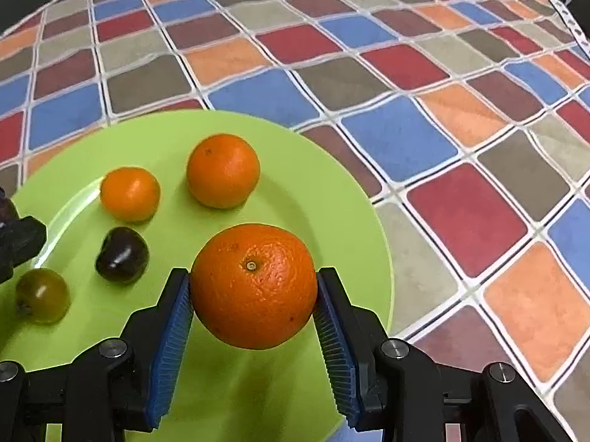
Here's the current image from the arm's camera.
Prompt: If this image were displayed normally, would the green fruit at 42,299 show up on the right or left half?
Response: Left.

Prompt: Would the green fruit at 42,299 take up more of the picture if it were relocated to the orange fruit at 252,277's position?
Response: Yes.

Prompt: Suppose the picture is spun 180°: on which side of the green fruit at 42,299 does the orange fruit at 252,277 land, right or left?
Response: Left.

